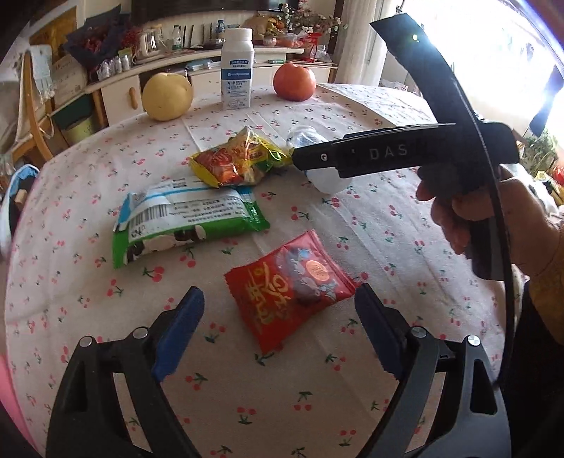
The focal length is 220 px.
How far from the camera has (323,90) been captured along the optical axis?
397 millimetres

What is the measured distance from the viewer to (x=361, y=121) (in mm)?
318

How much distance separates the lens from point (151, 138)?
0.240m

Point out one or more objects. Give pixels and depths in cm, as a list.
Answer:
- green-and-white wrapper (186,218): 13.9 cm
- flat red sachet (289,285): 11.8 cm

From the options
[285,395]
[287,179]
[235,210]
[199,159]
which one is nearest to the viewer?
[285,395]

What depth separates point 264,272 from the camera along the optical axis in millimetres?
120

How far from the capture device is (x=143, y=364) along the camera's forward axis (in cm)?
5.1

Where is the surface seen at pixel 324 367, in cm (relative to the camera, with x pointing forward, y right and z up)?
(10.7, 2.7, -8.1)

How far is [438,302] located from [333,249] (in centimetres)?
10.3

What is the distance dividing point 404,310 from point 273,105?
0.339 metres

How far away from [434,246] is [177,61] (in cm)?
143.5

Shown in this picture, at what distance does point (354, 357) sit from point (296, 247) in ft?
0.264

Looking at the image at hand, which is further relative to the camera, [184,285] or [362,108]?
[362,108]

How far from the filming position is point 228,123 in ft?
0.877

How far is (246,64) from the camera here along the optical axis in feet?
0.805

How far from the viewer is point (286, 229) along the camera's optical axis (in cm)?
16.6

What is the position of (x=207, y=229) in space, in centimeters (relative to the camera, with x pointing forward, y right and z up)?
(14.0, -4.8, 0.1)

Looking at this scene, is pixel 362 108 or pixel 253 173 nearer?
pixel 253 173
